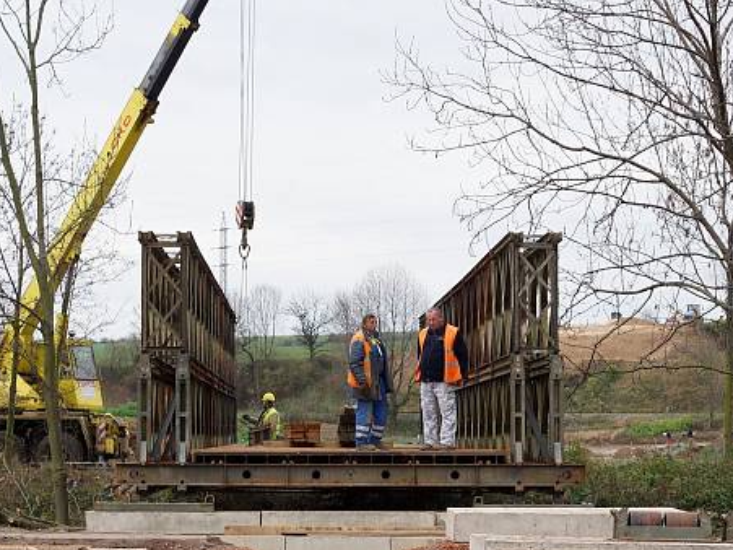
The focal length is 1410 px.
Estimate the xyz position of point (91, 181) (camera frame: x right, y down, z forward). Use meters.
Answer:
(-3.96, -1.35, 20.30)

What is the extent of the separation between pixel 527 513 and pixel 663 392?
143 feet

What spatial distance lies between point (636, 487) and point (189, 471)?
28.2 feet

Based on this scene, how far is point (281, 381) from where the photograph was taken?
60.9 metres

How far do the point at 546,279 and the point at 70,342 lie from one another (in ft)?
40.0

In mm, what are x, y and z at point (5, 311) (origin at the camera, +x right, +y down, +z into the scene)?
(-5734, 581, 22370)

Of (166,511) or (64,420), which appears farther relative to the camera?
(64,420)

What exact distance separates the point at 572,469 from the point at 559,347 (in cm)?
131

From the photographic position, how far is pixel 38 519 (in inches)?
653

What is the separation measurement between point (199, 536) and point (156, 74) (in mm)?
13238

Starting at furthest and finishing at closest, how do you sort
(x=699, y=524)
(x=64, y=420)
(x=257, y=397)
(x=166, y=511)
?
(x=257, y=397)
(x=64, y=420)
(x=166, y=511)
(x=699, y=524)

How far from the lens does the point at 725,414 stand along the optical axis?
25.6 metres

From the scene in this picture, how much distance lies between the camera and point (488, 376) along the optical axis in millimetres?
17881

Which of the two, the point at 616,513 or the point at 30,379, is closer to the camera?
the point at 616,513

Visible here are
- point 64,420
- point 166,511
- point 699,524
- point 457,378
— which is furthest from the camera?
point 64,420

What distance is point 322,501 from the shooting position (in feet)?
59.2

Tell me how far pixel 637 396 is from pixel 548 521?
43000mm

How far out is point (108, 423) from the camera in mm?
30743

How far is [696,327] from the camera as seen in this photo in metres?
18.3

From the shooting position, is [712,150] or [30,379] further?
[30,379]

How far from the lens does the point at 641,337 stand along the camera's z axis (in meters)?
21.4

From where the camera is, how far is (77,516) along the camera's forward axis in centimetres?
1849

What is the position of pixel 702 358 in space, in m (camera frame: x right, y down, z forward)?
(7.52, 1.87, 31.59)
